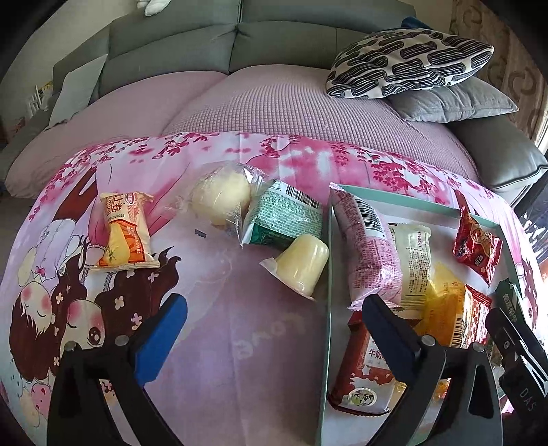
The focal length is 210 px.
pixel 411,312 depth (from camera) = 5.5 in
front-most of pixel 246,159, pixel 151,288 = pixel 151,288
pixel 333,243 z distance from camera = 6.5 in
